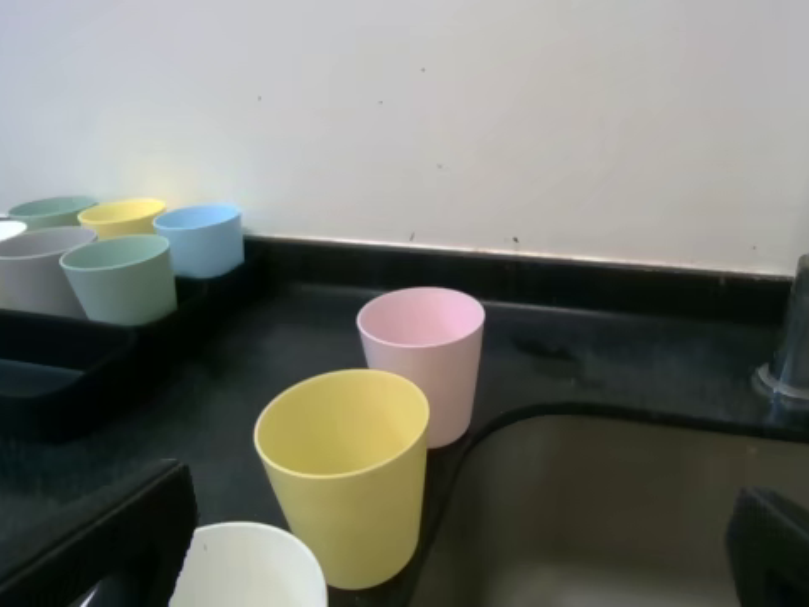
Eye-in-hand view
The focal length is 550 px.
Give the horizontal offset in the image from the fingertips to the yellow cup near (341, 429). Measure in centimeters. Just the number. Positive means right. -6.5
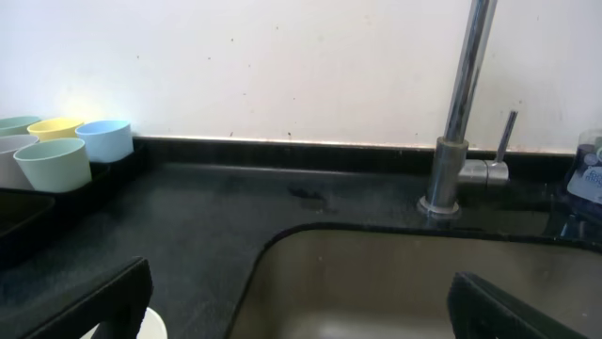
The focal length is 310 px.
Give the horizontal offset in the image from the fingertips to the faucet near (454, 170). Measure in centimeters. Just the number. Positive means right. 18.6
